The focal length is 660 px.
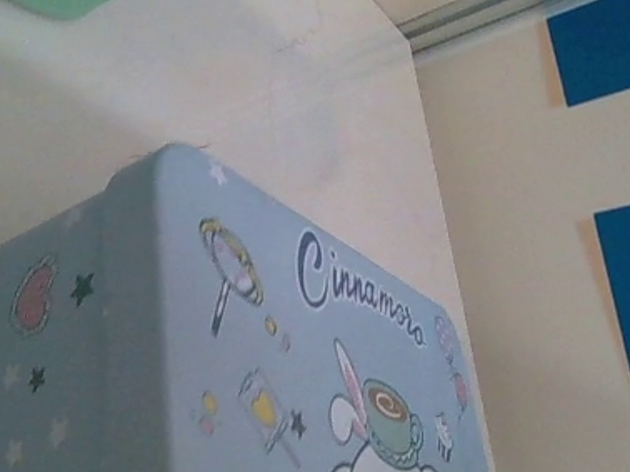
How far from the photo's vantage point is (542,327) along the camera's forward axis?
2.203 feet

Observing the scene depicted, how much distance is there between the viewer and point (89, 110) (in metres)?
0.22

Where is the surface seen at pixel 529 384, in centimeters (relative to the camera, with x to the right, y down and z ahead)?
(21.2, 14.9, 66.8)

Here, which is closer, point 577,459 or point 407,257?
point 407,257

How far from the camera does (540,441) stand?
0.66 meters

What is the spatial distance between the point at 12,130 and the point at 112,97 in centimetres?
5.4

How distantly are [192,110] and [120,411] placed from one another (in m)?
0.21

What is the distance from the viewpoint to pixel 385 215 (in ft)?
1.61

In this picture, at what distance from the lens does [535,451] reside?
2.155ft

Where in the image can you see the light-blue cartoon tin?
[267,429]

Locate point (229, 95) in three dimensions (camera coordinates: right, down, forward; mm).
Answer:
(-42, -67, 319)

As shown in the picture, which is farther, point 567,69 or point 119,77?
point 567,69

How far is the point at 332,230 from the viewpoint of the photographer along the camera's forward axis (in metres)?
0.40

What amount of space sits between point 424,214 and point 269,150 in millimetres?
275

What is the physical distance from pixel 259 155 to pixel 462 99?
1.494 feet

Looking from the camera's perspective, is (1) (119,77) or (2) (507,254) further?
(2) (507,254)

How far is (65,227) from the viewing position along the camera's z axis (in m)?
0.12

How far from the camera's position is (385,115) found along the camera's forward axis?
560mm
